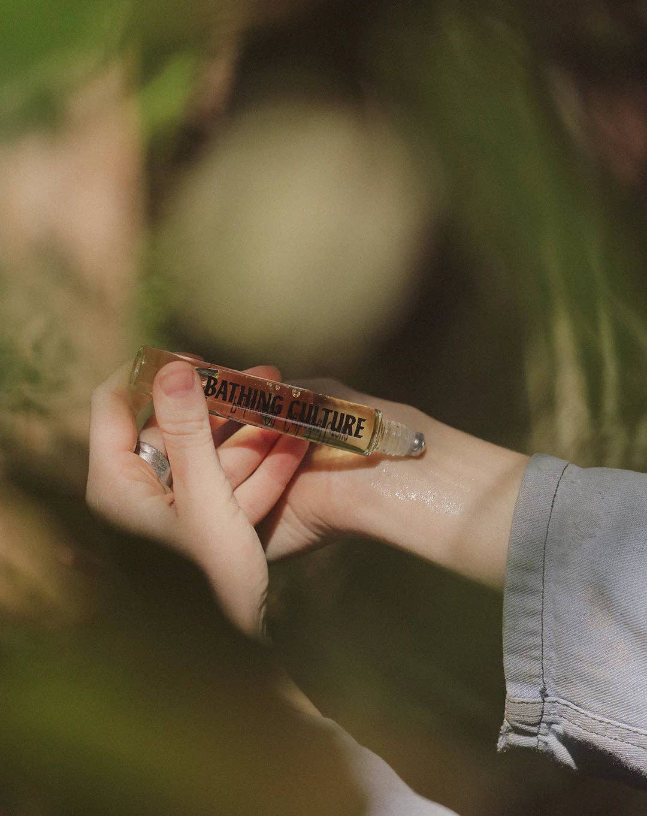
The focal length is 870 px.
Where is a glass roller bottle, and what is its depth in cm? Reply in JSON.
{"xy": [286, 407], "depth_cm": 23.9}
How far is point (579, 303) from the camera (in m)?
0.27
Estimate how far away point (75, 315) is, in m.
0.23
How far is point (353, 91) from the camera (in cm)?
25.2
